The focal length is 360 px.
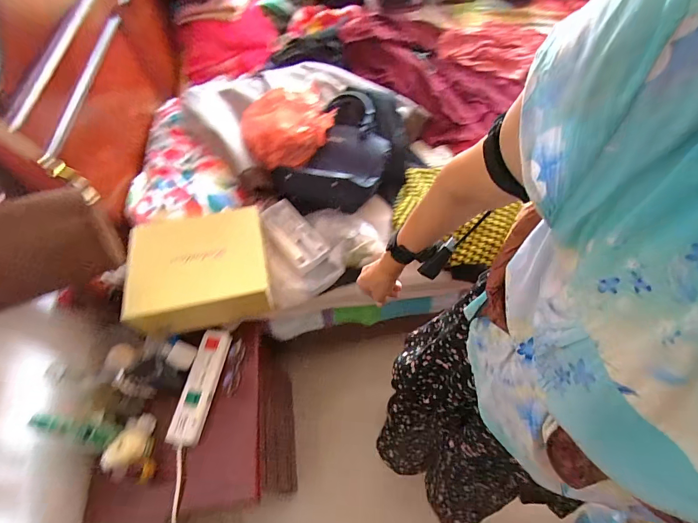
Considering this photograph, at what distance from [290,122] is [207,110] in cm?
37.7

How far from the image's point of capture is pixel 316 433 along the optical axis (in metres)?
1.872

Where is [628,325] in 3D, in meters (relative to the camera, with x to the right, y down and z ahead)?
(0.168, 0.038, 0.217)

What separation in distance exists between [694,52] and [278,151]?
98.9cm

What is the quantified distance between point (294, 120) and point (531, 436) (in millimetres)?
921

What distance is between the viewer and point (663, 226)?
17.9 centimetres

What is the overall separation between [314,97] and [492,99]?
0.621m

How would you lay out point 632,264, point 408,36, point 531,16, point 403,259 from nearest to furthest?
point 632,264
point 403,259
point 408,36
point 531,16

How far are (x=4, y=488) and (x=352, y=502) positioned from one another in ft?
5.045

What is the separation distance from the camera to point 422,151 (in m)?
1.186

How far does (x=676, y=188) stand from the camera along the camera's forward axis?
0.168 m

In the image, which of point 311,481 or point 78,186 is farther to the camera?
point 311,481

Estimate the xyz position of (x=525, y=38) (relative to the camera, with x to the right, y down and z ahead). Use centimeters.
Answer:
(70.1, -88.4, 143.8)

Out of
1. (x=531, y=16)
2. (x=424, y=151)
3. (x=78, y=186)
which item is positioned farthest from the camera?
(x=531, y=16)

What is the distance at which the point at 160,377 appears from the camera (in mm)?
797

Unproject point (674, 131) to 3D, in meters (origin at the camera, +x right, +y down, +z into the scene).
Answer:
(0.142, -0.057, 0.158)

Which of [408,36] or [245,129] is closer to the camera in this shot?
[245,129]

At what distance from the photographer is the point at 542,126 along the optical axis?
0.627 ft

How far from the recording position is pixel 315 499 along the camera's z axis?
5.745 feet

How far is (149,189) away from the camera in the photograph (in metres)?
0.985

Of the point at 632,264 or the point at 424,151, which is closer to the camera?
the point at 632,264

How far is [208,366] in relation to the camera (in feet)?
2.816

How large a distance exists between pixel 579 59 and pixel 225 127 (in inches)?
48.07
